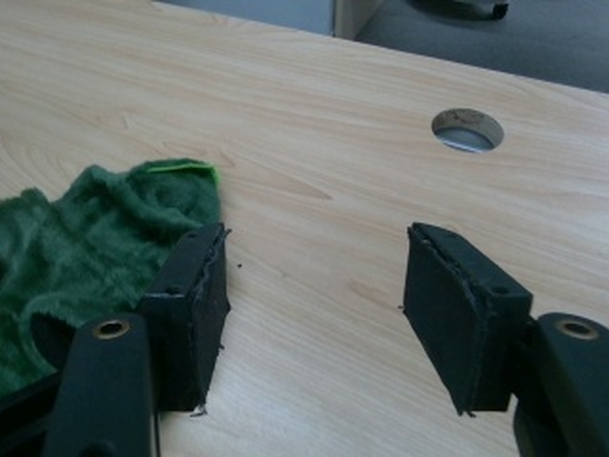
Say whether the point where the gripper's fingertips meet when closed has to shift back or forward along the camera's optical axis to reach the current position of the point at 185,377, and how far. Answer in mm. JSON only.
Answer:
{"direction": "back", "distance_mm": 42}

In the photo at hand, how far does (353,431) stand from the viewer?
0.180m

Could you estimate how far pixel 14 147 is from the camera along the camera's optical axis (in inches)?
11.79

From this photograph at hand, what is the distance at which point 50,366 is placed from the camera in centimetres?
17.0

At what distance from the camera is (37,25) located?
1.377 feet

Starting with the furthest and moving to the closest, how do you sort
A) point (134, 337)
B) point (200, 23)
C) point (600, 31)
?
point (600, 31) > point (200, 23) > point (134, 337)

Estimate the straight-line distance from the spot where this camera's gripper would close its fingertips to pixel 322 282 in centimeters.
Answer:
11.6

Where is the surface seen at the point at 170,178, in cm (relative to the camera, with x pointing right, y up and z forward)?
(-7.8, 2.9, 23.5)

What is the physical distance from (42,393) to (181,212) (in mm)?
180

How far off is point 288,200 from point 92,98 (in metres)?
0.206

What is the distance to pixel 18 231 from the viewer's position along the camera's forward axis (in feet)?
0.758

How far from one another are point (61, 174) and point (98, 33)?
206 millimetres

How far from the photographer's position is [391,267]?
0.759 ft

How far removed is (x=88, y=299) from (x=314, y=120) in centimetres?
19.9

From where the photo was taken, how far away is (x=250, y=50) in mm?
376

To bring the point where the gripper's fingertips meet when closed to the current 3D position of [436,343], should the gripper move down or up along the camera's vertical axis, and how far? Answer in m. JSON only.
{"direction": "down", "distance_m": 0.017}

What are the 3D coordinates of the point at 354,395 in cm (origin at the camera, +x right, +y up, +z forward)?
(2.3, -7.6, 19.0)

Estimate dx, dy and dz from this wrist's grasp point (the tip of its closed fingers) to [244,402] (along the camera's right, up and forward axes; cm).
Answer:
(-3.0, -7.3, 7.5)

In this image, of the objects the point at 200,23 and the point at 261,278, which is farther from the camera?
the point at 200,23

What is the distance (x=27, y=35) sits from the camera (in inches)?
16.08

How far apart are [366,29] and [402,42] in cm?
15.4

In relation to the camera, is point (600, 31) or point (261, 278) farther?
point (600, 31)

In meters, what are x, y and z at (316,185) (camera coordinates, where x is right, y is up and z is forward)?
(0.008, 0.028, 0.271)

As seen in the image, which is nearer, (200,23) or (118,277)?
(118,277)

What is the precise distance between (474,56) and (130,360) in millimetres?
1578

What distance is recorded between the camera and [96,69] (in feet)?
1.197

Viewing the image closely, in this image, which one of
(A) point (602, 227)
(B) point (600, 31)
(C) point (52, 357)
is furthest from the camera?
(B) point (600, 31)
